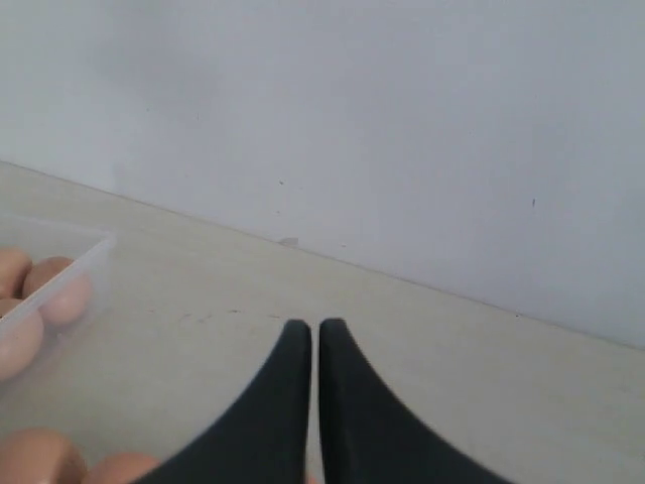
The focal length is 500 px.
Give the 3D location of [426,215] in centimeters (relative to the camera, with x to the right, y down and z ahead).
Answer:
(9.2, -0.5, 43.4)

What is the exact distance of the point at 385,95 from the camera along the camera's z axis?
407mm

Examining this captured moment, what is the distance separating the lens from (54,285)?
32.4 cm

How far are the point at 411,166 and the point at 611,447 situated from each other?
0.239 metres

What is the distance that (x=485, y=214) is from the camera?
41.1 cm

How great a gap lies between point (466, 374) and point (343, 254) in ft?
0.566

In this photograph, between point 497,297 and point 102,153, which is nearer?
point 497,297

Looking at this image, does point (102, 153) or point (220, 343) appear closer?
point (220, 343)

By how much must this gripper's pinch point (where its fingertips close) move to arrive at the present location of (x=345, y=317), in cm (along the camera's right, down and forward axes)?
(2.0, 4.7, 28.7)

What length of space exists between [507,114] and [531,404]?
20.5 cm

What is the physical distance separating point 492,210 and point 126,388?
301mm

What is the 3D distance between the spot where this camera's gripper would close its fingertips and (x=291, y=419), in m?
0.044

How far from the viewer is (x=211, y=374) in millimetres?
338

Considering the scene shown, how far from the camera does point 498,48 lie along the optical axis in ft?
1.174

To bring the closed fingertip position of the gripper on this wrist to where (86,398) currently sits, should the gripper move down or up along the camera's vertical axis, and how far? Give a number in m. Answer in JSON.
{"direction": "down", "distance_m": 0.079}

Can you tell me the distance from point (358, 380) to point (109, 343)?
1.048 feet

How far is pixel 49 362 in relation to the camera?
33.8cm

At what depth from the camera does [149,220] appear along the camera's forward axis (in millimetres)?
544

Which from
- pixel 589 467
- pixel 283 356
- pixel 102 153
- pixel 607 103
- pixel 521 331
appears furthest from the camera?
pixel 102 153

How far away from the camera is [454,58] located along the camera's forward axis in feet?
1.224

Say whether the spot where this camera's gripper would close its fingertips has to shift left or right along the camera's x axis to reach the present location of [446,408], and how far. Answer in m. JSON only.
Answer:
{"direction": "right", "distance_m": 0.082}

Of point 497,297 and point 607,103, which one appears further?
point 497,297

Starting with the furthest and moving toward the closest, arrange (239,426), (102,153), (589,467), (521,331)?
(102,153) > (521,331) > (589,467) > (239,426)

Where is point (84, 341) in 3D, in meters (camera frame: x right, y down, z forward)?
(-0.170, 0.087, 0.360)

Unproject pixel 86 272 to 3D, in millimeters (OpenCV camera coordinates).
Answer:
(-169, 38, 361)

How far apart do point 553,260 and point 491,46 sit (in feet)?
0.574

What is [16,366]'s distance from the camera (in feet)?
1.008
